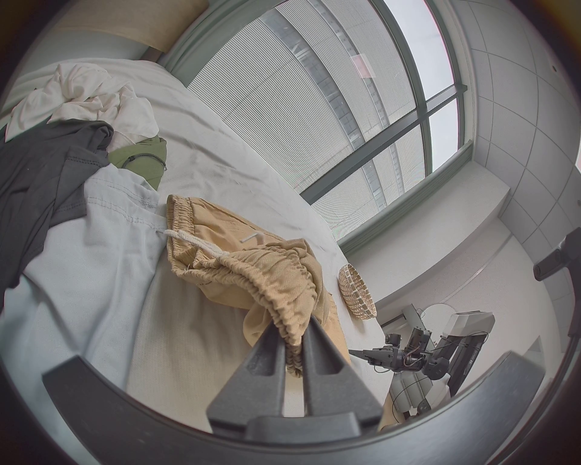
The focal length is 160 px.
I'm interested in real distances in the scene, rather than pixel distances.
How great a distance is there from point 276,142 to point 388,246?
180.4 centimetres

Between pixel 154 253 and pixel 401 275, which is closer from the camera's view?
pixel 154 253

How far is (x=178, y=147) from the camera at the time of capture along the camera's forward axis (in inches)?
11.70

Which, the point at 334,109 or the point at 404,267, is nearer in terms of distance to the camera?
the point at 334,109

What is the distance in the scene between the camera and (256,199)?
49.6 cm

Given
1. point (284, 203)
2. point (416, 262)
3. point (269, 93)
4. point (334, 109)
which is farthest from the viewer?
point (416, 262)

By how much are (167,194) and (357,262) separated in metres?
2.172

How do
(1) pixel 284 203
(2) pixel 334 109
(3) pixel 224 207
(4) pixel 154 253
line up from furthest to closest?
(2) pixel 334 109, (1) pixel 284 203, (3) pixel 224 207, (4) pixel 154 253

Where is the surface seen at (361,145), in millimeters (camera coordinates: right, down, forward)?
(667, -823, 1286)

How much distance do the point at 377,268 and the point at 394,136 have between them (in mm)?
1527

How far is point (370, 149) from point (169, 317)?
5.415 ft

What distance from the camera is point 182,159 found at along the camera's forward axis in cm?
29.2

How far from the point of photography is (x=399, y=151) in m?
1.328

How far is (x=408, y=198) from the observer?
164.7 centimetres

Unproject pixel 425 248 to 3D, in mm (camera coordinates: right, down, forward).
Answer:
(1663, 200, 1560)

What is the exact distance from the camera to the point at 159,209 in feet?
0.626

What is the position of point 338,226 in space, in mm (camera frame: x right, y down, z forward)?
(589, -73, 1864)

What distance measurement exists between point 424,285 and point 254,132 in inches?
110.20

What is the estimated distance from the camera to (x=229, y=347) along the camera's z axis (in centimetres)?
16.3

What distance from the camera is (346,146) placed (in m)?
1.272

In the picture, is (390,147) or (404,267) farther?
(404,267)

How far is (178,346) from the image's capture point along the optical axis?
4.63 inches

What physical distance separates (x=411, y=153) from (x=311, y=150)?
1210 mm
